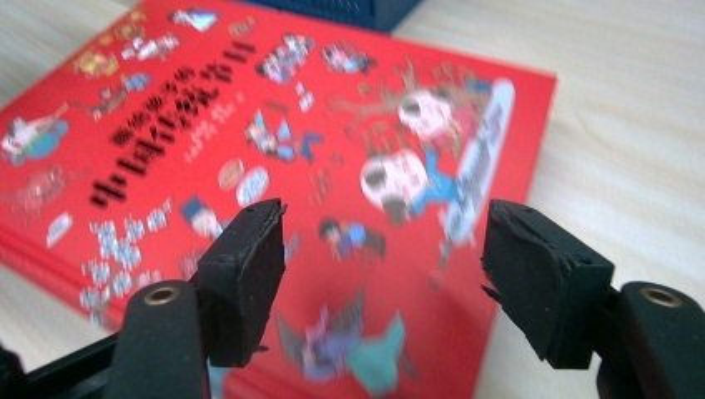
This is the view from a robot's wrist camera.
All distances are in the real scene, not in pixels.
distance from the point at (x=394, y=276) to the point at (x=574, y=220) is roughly 9cm
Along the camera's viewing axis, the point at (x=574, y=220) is 15cm out.
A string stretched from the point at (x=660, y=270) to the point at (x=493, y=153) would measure 8cm.
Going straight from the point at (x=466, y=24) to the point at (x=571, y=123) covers 10cm.
